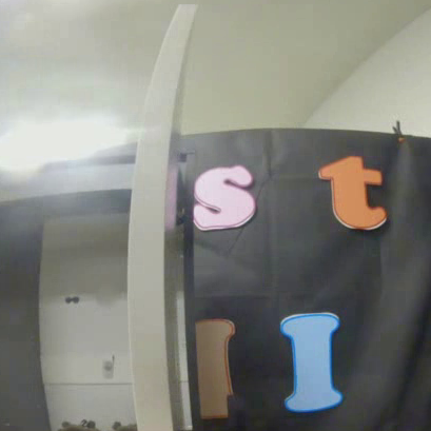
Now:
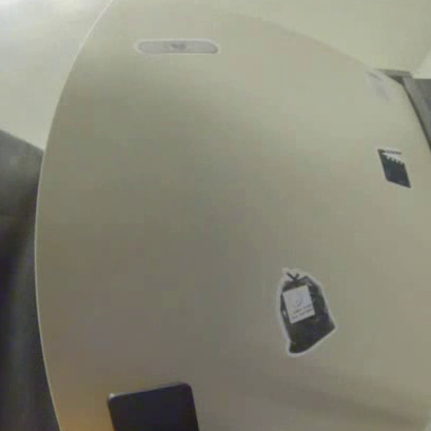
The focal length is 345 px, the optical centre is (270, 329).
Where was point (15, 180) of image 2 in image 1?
out of view
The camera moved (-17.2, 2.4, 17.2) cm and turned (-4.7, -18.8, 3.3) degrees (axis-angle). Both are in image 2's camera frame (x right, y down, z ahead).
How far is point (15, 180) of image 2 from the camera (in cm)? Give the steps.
In image 1: out of view, so can't triangulate
Depth by eye ~ 67.2 cm
